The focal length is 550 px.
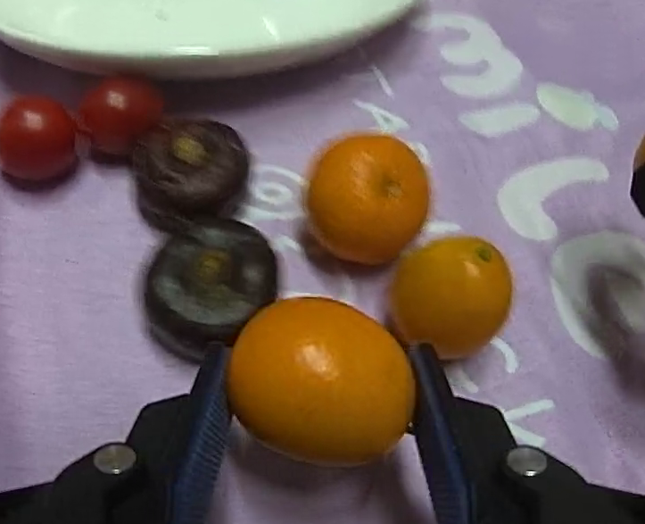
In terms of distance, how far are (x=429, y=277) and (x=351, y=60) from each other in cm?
12.4

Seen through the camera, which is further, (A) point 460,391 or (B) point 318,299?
(A) point 460,391

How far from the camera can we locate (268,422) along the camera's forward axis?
0.105 meters

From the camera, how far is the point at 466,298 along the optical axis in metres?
0.145

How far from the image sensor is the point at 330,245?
6.50 inches

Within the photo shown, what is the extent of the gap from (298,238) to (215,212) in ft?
0.097

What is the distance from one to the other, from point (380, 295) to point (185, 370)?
66mm

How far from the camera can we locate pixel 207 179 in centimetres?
16.8

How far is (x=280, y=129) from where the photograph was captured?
0.204m

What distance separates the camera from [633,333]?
0.180 metres

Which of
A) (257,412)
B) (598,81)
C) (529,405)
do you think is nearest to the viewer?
(257,412)

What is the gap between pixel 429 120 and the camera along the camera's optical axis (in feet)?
0.724

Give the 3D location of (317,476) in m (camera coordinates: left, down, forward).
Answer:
(0.001, 0.058, 0.142)

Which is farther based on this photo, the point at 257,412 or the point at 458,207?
the point at 458,207

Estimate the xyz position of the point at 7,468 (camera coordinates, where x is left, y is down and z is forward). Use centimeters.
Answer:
(8.6, 5.8, 12.5)

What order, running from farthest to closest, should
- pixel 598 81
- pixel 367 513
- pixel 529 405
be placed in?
1. pixel 598 81
2. pixel 529 405
3. pixel 367 513

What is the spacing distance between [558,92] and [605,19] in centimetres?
10.7

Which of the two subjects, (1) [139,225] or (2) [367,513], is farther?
(1) [139,225]

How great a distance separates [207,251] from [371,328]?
0.191 feet

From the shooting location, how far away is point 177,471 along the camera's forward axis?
78 millimetres

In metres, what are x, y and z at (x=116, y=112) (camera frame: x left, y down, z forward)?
(0.069, -0.050, 0.171)

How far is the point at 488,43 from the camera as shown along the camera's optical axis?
0.839ft
